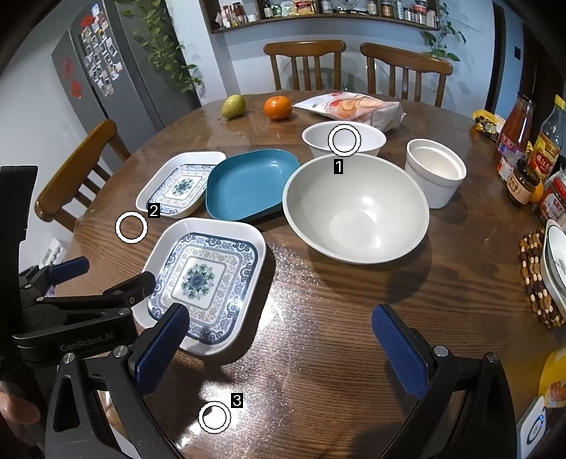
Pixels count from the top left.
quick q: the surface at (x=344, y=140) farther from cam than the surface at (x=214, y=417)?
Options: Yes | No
Yes
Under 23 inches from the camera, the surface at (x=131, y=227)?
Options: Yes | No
Yes
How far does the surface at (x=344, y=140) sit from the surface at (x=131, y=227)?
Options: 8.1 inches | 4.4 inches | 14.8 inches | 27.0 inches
14.8 inches
